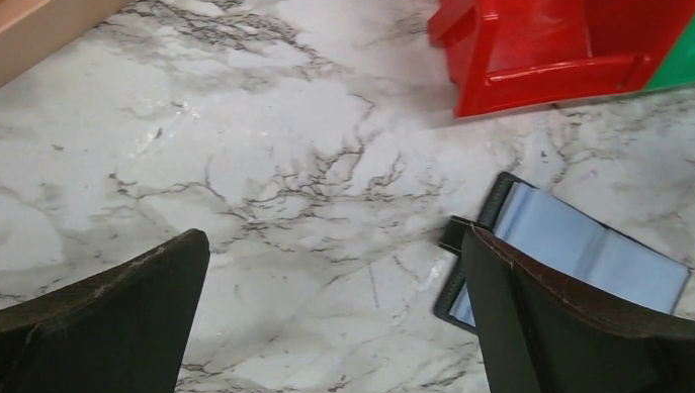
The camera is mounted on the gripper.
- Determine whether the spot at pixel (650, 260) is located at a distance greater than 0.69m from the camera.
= nope
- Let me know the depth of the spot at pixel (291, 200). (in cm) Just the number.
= 26.7
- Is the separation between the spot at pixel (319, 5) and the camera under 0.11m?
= nope
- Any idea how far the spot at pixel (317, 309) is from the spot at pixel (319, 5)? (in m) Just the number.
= 0.186
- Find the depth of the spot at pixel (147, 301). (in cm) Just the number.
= 10.6
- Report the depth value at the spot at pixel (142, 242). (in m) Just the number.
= 0.258
